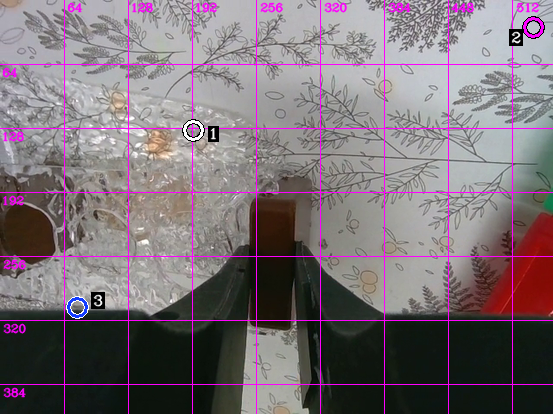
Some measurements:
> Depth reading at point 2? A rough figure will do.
about 7 inches
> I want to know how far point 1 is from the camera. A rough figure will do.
about 9 inches
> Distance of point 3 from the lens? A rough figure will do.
about 10 inches
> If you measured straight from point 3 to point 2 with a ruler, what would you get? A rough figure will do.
about 14 inches
